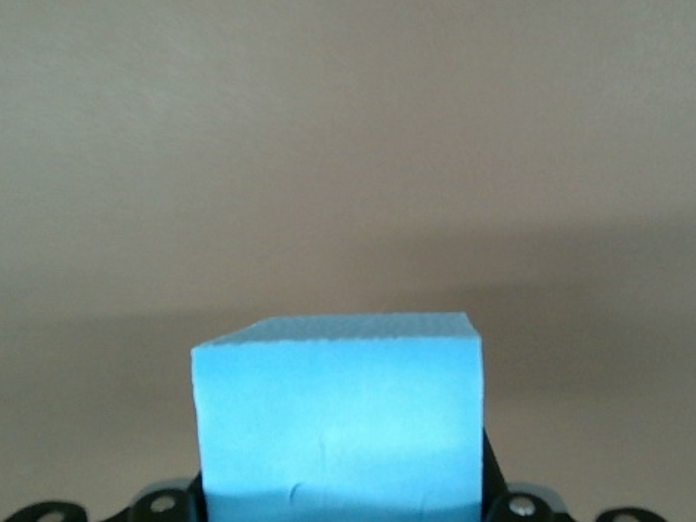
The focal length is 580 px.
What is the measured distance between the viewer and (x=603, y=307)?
0.312m

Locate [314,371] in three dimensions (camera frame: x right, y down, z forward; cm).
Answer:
(-0.6, 2.1, 11.3)

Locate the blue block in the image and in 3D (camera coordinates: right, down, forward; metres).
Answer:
[339, 432], at (-0.001, 0.033, 0.112)

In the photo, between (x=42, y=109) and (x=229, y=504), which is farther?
(x=42, y=109)

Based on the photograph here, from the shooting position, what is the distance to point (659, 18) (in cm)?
28.3

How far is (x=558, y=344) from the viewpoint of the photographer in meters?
0.317

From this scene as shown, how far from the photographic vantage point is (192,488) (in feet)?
0.426

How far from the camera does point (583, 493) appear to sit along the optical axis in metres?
0.333

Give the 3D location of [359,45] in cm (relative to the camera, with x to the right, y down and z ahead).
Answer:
(0.6, -11.1, 29.2)

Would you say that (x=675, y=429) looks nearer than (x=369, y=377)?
No

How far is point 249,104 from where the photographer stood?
0.300 metres

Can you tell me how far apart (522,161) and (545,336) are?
99 mm

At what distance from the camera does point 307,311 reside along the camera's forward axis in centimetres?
31.9

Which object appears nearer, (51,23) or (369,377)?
(369,377)

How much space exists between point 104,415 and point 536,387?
0.242m

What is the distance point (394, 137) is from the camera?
0.300 metres

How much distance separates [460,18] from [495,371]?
19.2 cm

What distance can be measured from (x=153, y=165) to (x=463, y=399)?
24.4cm
